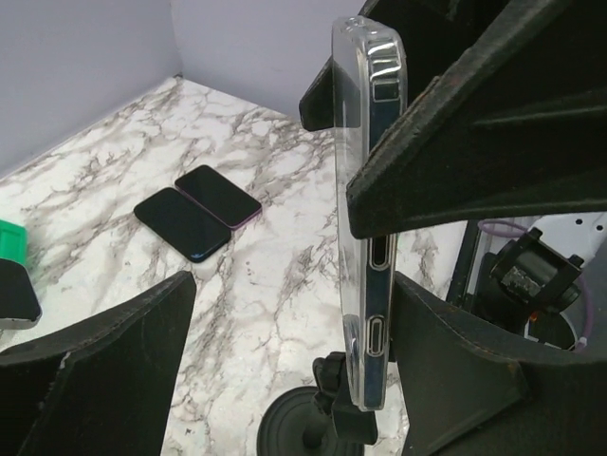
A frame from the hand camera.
Of the spot at pixel [55, 244] and the spot at pixel [389, 100], nearest the camera position is the spot at pixel [389, 100].
The spot at pixel [55, 244] and the spot at pixel [389, 100] sit about 582 mm from each other.
Relative to the camera, the spot at pixel [25, 196] sits at a depth of 581 mm.
The spot at pixel [233, 119] sits 770 mm from the camera.
